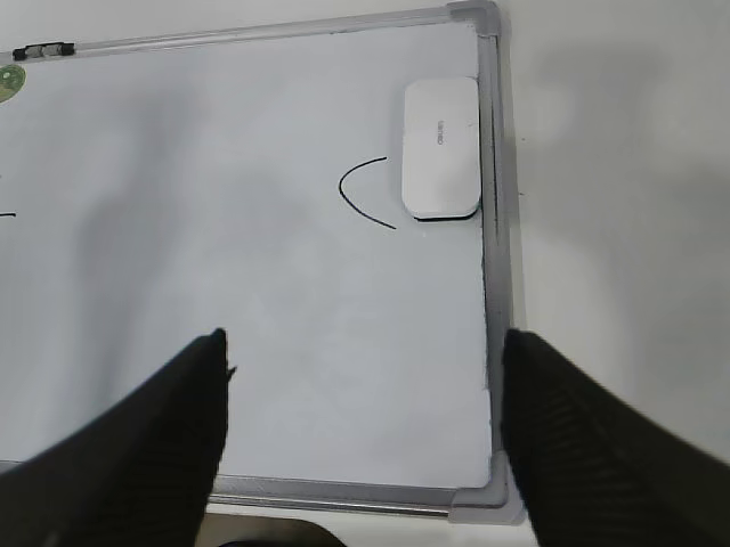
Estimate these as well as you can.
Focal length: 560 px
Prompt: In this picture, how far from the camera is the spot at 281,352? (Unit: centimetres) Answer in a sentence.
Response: The spot at 281,352 has a depth from the camera of 43.7 centimetres.

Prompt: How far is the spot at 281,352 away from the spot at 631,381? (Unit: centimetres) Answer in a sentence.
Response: The spot at 281,352 and the spot at 631,381 sit about 25.4 centimetres from each other.

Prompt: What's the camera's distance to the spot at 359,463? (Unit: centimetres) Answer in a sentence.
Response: The distance between the lens and the spot at 359,463 is 39.3 centimetres.

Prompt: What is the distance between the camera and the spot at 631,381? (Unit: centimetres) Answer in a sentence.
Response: In this image, the depth of the spot at 631,381 is roughly 38.8 centimetres.

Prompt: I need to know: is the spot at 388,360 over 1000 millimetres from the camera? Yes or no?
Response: no

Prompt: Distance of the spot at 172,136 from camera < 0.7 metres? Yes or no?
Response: yes

